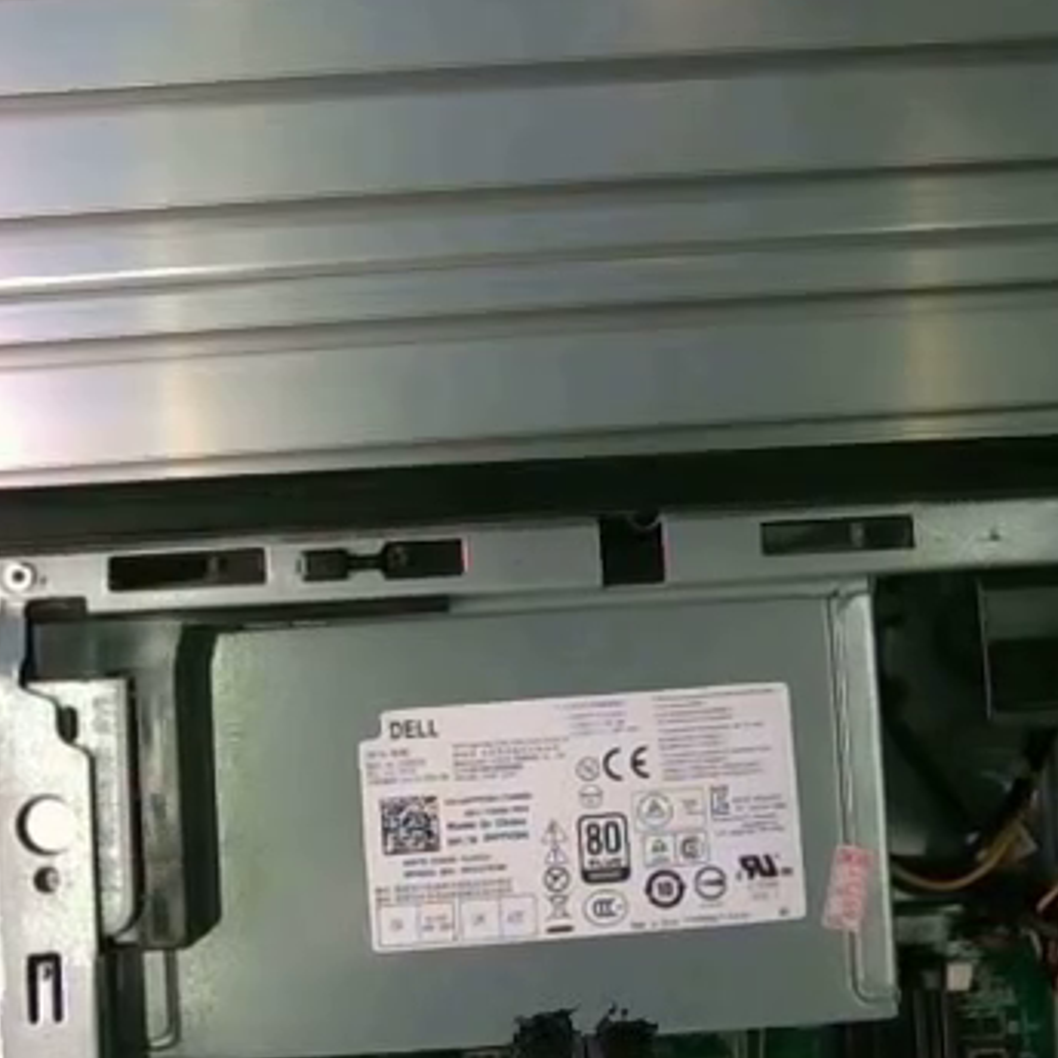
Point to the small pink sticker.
column 853, row 884
